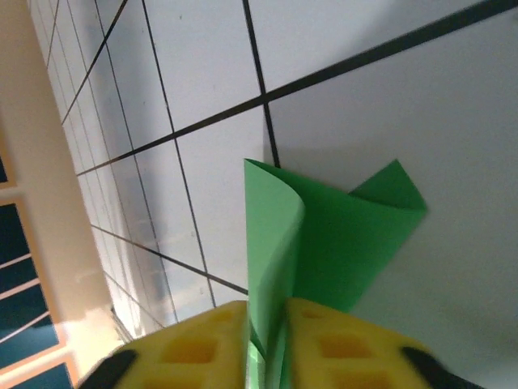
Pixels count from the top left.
> Is the paper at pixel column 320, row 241 left or right of the robot hand?
Right.
> In the approach direction, what's the distance between the fingertips and the paper?
Around 3.2 cm.
